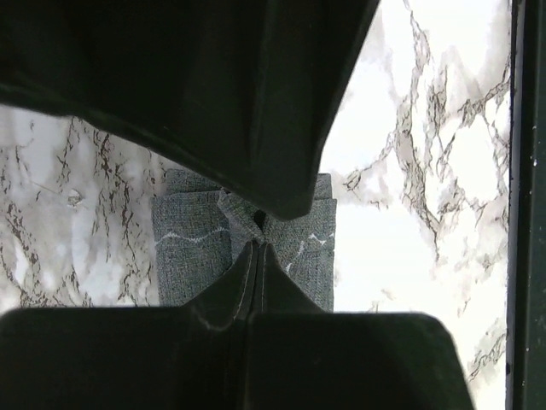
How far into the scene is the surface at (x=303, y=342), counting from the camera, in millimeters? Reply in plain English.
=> The z-distance from the camera to the surface at (x=303, y=342) is 31 millimeters.
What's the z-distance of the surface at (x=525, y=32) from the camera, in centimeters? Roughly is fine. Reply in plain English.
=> From where the picture was taken, the surface at (x=525, y=32) is about 24 centimeters away.
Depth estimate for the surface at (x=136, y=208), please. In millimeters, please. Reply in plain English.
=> From the lens, the surface at (x=136, y=208) is about 171 millimeters away.
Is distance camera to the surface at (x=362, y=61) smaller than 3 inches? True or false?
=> false
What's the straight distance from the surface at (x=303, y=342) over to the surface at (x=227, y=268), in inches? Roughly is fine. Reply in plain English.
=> The actual distance between the surface at (x=303, y=342) and the surface at (x=227, y=268) is close to 5 inches.
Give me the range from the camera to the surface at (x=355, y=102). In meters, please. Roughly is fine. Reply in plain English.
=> The surface at (x=355, y=102) appears at a camera distance of 0.20 meters.
